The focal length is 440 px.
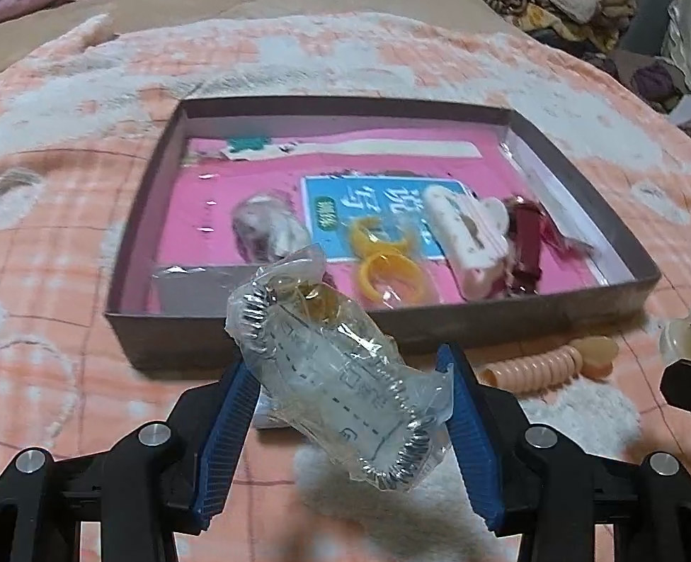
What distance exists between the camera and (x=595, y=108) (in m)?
0.512

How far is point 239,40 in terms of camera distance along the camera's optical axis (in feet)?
1.844

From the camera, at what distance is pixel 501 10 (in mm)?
1326

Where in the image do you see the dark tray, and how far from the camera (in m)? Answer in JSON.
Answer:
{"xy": [488, 317], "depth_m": 0.199}

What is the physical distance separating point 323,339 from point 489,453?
0.047 metres

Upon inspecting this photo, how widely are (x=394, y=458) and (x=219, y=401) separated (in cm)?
4.3

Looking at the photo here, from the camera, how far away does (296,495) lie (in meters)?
0.163

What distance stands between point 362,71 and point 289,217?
1.136 ft

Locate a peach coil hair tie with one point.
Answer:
(545, 366)

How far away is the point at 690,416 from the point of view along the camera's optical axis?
0.195 m

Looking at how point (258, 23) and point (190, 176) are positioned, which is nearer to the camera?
point (190, 176)

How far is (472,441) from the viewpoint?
0.280 ft

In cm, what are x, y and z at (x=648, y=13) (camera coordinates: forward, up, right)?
(125.8, 110.3, 130.2)

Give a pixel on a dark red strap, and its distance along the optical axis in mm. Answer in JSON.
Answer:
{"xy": [524, 249], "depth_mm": 230}

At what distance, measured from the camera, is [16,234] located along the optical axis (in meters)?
0.242

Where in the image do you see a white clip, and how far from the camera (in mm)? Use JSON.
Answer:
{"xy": [463, 236], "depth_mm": 238}

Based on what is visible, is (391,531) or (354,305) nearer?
(354,305)

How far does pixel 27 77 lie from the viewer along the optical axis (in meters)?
0.439

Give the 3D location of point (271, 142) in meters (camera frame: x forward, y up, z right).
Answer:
(0.346, 0.115, -0.062)

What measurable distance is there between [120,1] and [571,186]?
119.0 cm

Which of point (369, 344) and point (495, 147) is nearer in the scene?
point (369, 344)
